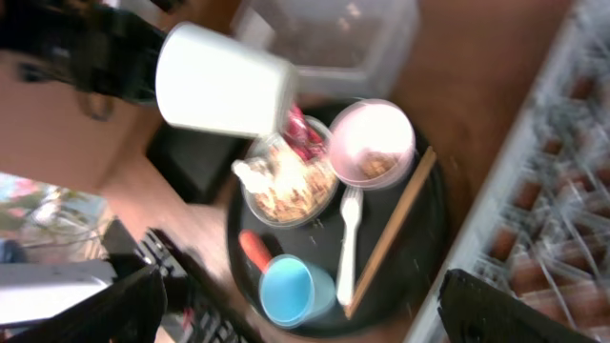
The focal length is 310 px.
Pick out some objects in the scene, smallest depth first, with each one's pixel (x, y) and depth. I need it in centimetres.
1. white wire rack: [538, 230]; 32.1 cm
2. black round tray: [405, 276]; 38.3 cm
3. wooden chopstick: [423, 169]; 40.6 cm
4. blue cup: [294, 292]; 40.7 cm
5. white fork: [351, 207]; 44.4 cm
6. pink bowl: [365, 126]; 44.9 cm
7. orange plastic handle: [255, 250]; 48.8 cm
8. red candy wrapper: [301, 138]; 50.2 cm
9. glass bowl of food: [282, 190]; 50.8 cm
10. clear plastic container: [260, 148]; 56.5 cm
11. clear plastic container: [337, 48]; 56.8 cm

